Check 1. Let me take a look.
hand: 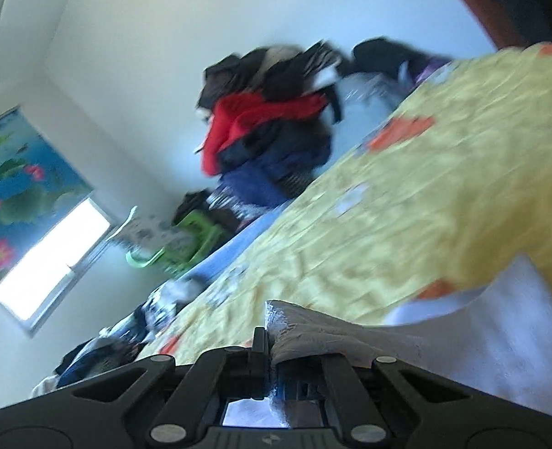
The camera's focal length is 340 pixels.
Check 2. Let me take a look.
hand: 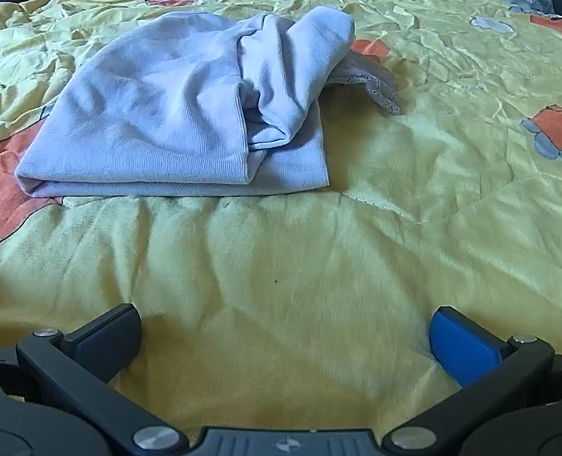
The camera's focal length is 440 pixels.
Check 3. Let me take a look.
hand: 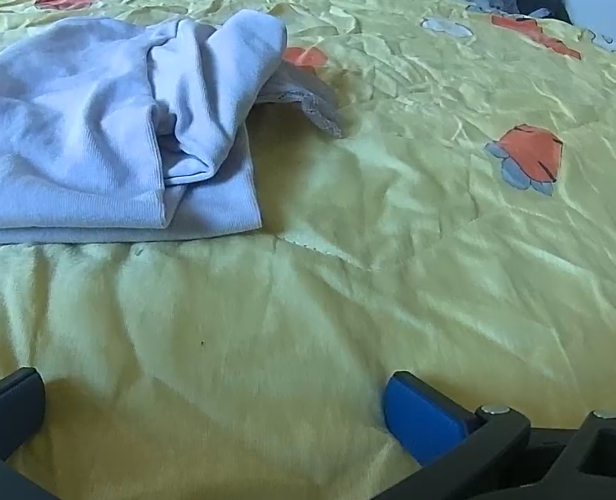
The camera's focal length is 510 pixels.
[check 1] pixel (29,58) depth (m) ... 2.14
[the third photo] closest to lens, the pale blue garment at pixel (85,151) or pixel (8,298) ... pixel (8,298)
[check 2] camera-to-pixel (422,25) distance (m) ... 0.44
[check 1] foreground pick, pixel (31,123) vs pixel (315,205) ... pixel (315,205)
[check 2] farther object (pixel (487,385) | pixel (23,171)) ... pixel (23,171)
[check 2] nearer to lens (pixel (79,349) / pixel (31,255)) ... pixel (79,349)
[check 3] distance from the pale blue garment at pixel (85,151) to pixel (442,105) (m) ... 0.24
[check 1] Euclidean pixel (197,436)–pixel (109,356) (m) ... 0.84
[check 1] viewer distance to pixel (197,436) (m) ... 0.05
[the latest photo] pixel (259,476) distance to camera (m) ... 0.12
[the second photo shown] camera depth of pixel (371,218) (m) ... 0.19
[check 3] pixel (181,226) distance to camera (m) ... 0.19
